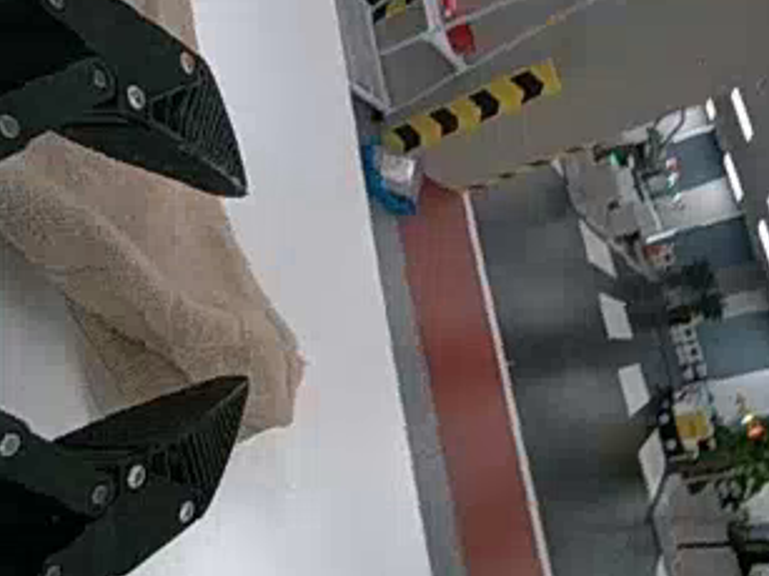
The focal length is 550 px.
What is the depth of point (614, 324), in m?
7.05
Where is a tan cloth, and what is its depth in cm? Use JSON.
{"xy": [113, 244], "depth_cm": 24.3}
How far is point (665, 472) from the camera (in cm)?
733.4
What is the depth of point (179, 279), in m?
0.29
